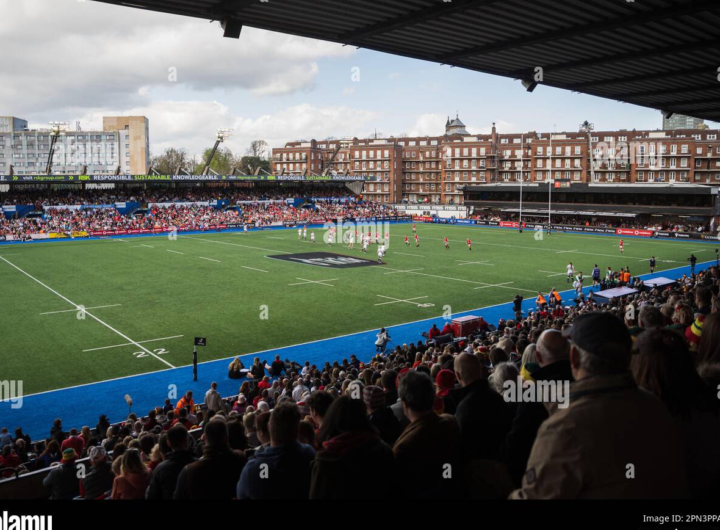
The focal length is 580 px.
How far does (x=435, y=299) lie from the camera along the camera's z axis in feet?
99.1

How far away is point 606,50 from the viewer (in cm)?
1493

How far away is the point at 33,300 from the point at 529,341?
26.7 meters

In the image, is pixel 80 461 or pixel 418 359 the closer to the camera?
pixel 80 461

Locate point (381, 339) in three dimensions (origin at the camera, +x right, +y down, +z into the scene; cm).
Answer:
(75, 267, 2058)

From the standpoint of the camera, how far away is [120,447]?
8.24m

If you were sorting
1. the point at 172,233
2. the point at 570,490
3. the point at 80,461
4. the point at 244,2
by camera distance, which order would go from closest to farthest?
the point at 570,490 < the point at 80,461 < the point at 244,2 < the point at 172,233

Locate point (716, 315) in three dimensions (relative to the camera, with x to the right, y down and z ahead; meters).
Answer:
(2.70, 0.39, 4.38)

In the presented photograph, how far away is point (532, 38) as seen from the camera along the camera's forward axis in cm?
1386

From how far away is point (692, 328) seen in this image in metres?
7.38

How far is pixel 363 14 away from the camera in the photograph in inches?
489

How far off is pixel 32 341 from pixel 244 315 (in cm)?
852

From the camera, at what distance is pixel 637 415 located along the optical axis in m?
2.65

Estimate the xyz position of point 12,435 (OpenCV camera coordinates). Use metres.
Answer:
(-8.31, 4.06, 13.74)

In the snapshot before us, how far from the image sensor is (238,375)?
18.4m

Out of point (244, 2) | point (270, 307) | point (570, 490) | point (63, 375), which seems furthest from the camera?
point (270, 307)

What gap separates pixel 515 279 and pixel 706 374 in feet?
108

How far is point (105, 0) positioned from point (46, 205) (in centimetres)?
6832

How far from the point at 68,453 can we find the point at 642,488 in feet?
23.7

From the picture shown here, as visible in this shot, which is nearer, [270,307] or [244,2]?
[244,2]

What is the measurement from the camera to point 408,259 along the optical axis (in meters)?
45.2

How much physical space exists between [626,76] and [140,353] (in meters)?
18.7
